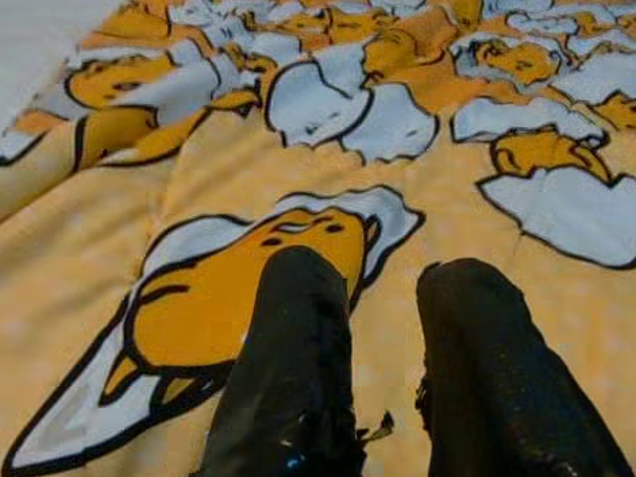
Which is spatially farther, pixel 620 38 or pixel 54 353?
pixel 620 38

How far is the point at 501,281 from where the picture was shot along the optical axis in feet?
0.289

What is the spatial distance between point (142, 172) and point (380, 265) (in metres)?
0.181

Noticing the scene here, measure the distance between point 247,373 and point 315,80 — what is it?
1.606ft

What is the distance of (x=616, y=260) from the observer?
341mm

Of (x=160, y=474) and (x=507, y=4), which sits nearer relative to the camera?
(x=160, y=474)

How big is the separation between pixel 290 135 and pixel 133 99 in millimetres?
129

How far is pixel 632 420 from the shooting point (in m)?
0.255

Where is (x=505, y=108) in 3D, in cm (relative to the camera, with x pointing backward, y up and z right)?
(-50.6, 12.1, 17.5)

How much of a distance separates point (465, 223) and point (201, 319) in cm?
17.6

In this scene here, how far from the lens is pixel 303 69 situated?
0.524m

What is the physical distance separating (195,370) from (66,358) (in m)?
0.068

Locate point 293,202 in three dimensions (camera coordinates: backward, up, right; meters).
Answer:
(-0.365, 0.024, -0.016)

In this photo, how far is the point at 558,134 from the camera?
46.3 centimetres

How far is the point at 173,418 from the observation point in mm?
246

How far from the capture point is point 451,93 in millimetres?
538

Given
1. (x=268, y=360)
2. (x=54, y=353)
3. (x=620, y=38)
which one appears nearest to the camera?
(x=268, y=360)

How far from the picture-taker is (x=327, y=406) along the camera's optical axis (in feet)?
0.203

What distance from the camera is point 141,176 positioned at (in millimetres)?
384

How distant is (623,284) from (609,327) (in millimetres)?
44

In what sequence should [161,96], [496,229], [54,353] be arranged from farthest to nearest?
[161,96]
[496,229]
[54,353]

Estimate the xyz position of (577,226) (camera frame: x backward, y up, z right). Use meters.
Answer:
(-0.365, 0.008, 0.175)
